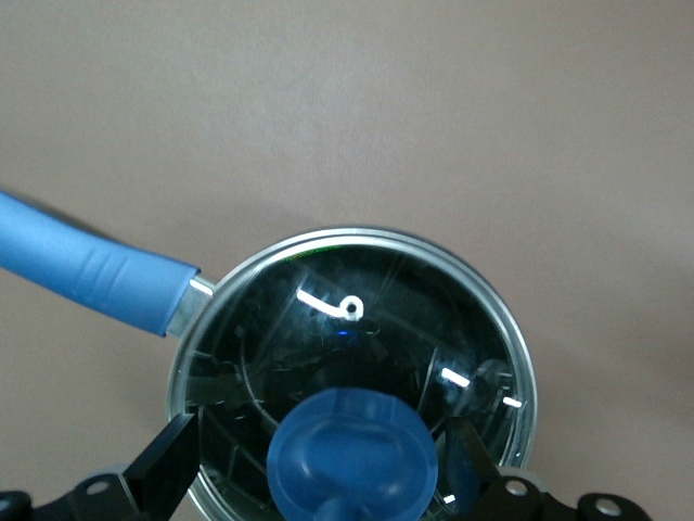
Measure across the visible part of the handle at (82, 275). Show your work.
Physical size ≈ 3.1 cm
Opposite edges: (73, 300), (97, 237)
Apparent size = sqrt((97 - 73)^2 + (300 - 237)^2) = 67 px
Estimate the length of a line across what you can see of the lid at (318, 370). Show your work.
Physical size ≈ 15.7 cm
Opposite edges: (169, 405), (516, 326)
Apparent size = sqrt((516 - 169)^2 + (405 - 326)^2) = 356 px
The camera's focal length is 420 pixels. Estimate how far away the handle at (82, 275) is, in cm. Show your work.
Distance from the camera = focal length * physical size / apparent size = 420 * 3.1 / 67 = 19.4 cm
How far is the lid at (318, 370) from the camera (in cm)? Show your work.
Distance from the camera = focal length * physical size / apparent size = 420 * 15.7 / 356 = 18.5 cm
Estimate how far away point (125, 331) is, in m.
0.279
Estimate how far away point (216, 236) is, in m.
0.272
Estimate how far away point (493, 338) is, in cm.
18.3
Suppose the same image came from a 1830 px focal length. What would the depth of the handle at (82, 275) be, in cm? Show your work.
Distance from the camera = focal length * physical size / apparent size = 1830 * 3.1 / 67 = 84.7 cm
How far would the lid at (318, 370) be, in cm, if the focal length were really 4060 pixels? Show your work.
Distance from the camera = focal length * physical size / apparent size = 4060 * 15.7 / 356 = 179.1 cm
